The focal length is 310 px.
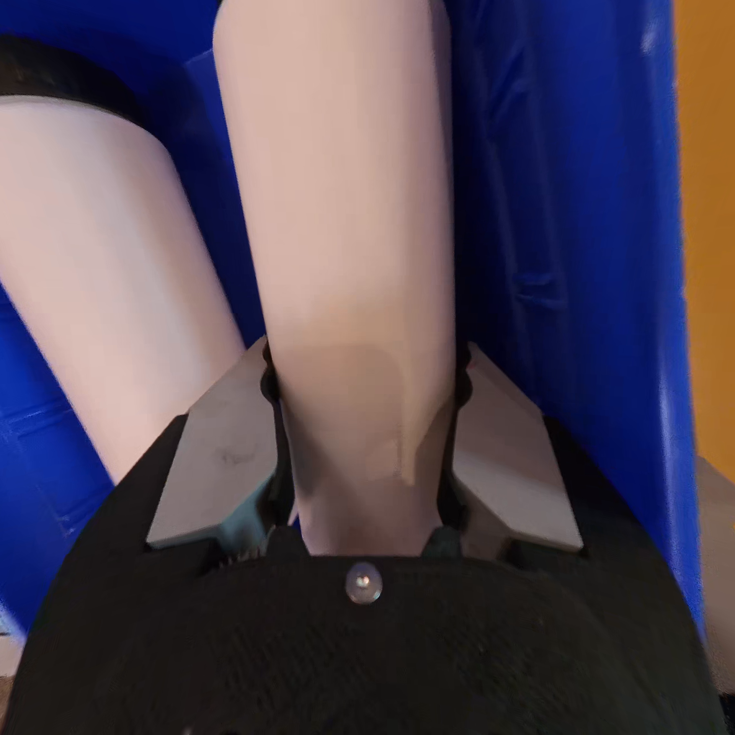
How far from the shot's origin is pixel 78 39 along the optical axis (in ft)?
0.387

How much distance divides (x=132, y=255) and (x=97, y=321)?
0.027 m

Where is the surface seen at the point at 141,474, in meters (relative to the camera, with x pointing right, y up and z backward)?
(-0.052, -0.025, -0.071)

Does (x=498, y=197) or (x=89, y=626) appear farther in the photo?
(x=498, y=197)

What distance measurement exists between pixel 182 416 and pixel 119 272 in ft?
0.205

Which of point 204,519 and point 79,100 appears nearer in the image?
point 204,519

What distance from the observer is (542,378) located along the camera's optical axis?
0.298 ft

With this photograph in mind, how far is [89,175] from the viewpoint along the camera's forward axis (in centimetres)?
10.3

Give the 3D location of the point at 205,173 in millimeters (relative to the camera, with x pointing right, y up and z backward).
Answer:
(-81, 97, -155)

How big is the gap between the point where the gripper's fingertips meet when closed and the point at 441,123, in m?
0.088

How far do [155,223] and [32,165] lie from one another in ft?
0.109

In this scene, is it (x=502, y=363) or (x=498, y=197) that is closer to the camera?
(x=498, y=197)

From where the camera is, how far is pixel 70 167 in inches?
3.95

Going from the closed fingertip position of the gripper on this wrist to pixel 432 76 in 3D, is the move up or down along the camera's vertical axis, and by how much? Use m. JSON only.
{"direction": "up", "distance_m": 0.060}

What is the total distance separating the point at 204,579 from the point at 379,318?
0.224 ft

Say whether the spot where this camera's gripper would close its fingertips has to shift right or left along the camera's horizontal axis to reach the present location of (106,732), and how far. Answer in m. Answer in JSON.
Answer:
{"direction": "left", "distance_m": 0.030}

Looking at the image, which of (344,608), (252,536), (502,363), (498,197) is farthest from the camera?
(502,363)

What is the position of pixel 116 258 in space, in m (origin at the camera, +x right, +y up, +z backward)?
(-0.088, 0.038, -0.108)

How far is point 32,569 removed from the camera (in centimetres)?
12.2

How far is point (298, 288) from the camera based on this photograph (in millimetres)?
90

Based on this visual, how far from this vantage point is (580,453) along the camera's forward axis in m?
0.077

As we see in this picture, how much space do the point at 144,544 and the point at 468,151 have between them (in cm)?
13.5

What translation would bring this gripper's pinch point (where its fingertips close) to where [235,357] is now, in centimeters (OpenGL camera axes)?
(-6.1, -1.0, 0.9)

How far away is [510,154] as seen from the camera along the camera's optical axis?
7.8 centimetres

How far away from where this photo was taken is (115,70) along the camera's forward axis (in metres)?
0.134

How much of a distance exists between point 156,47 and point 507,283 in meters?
0.176

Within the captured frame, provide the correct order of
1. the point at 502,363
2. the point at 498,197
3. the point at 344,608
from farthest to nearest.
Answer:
the point at 502,363
the point at 498,197
the point at 344,608
